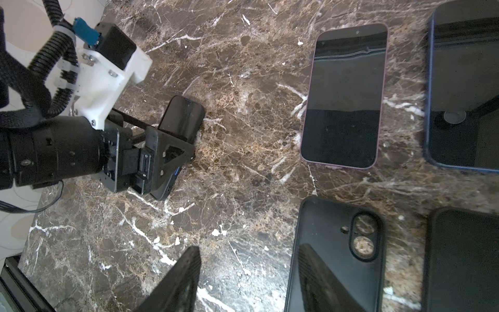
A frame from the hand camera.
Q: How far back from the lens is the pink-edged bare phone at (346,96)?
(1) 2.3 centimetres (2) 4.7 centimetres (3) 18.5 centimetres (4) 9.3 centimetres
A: (3)
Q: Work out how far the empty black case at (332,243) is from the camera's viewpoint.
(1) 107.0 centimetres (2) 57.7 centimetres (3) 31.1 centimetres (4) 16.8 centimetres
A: (4)
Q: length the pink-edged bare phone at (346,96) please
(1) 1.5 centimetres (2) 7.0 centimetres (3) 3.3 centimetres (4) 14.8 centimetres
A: (4)
